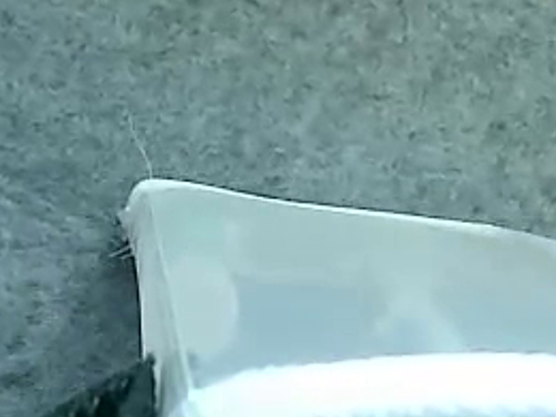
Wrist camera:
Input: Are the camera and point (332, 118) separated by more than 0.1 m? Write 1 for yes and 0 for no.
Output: 1
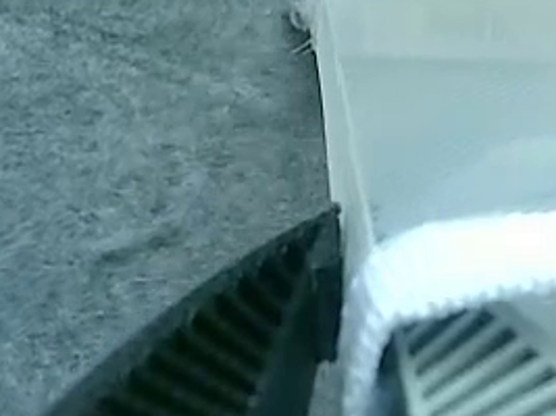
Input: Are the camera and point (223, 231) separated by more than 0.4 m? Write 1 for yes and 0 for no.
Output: 0
